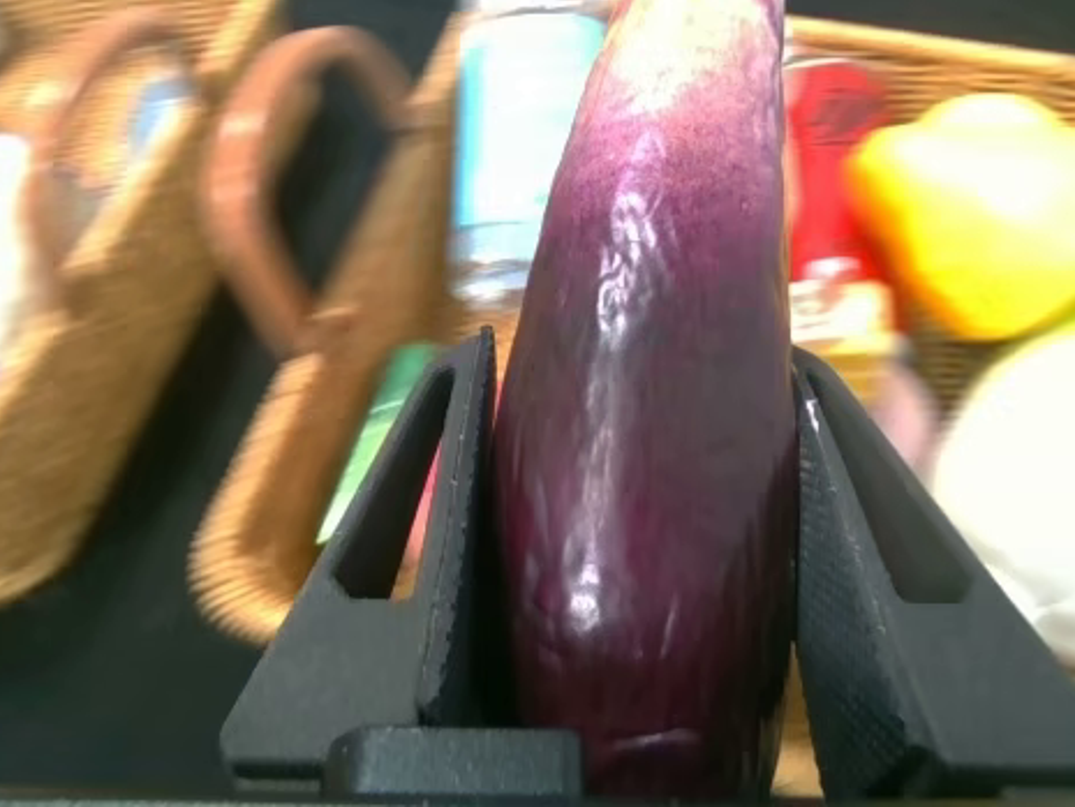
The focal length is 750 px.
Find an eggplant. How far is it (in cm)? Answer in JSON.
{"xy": [646, 428], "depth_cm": 8.8}
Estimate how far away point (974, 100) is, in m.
0.31
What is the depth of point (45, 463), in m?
0.27
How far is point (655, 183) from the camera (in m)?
0.10
